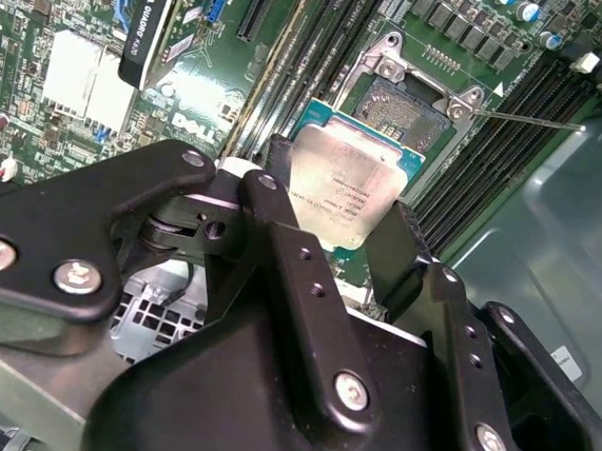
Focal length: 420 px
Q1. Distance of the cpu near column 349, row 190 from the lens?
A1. From the viewpoint of this photo, the cpu near column 349, row 190 is 0.147 m away.

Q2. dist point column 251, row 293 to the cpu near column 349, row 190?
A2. Measured point to point, point column 251, row 293 and the cpu near column 349, row 190 are 0.067 m apart.

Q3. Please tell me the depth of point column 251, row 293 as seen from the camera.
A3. Measured from the camera, point column 251, row 293 is 0.092 m away.

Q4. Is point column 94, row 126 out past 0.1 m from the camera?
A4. Yes.

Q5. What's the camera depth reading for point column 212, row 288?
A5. The depth of point column 212, row 288 is 0.106 m.

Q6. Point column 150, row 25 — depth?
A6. The distance from the camera to point column 150, row 25 comes out to 0.151 m.

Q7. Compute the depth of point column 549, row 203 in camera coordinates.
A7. The estimated depth of point column 549, row 203 from the camera is 0.237 m.

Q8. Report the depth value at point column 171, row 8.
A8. In this image, the depth of point column 171, row 8 is roughly 0.148 m.

